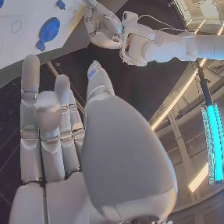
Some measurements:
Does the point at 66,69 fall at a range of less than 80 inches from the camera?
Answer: Yes.
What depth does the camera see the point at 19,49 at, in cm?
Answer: About 16.0 centimeters.
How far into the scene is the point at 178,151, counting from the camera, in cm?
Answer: About 238.2 centimeters.
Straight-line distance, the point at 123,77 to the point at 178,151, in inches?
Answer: About 94.1 inches.
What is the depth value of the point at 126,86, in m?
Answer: About 1.028 meters.
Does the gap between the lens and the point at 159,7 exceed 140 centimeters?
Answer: No.
